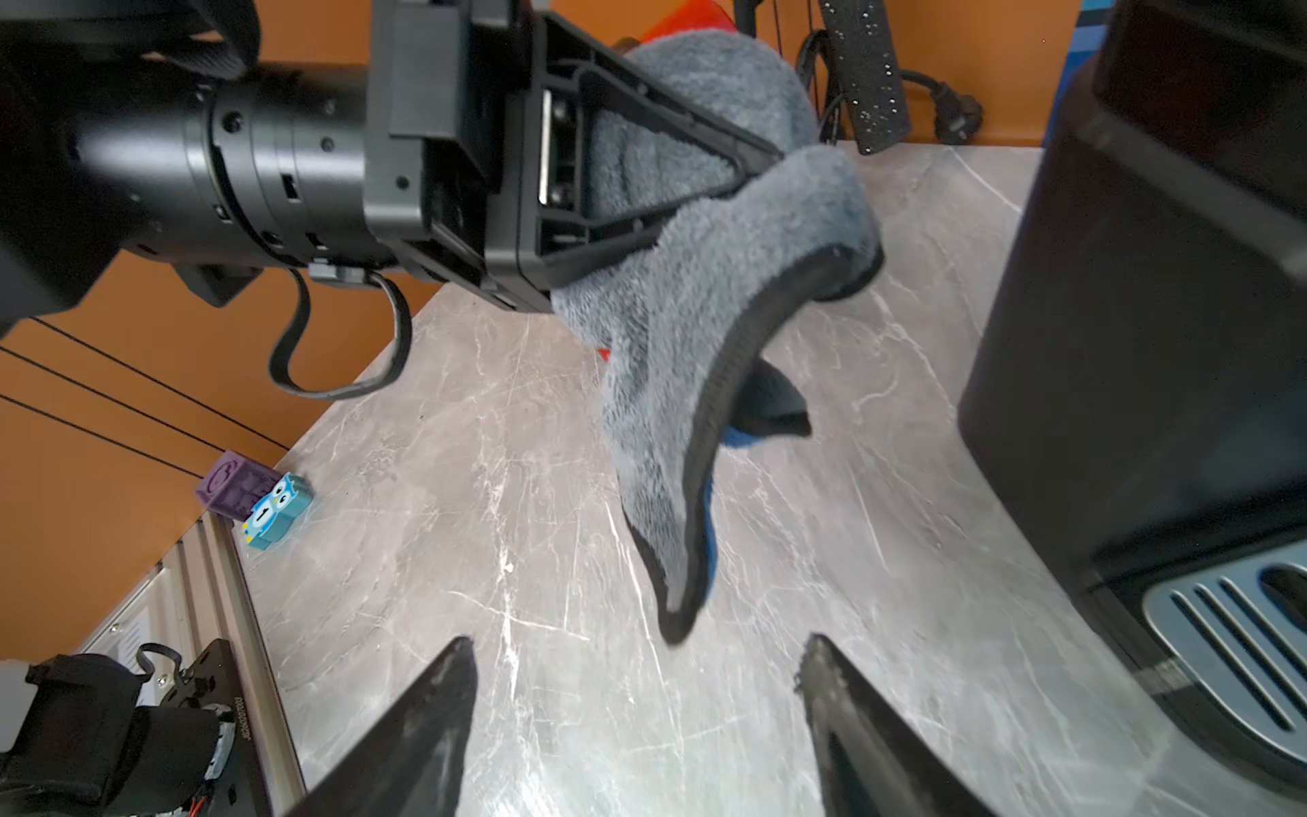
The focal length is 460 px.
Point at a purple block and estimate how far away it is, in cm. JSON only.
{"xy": [238, 483], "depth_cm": 50.1}
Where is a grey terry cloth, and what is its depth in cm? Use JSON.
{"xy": [687, 310], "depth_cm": 11.1}
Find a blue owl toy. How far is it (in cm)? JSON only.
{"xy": [274, 512], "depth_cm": 49.8}
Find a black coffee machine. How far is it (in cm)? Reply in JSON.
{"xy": [1132, 412], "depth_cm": 15.3}
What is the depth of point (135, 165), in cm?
12.7
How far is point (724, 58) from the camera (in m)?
0.137
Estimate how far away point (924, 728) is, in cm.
22.4
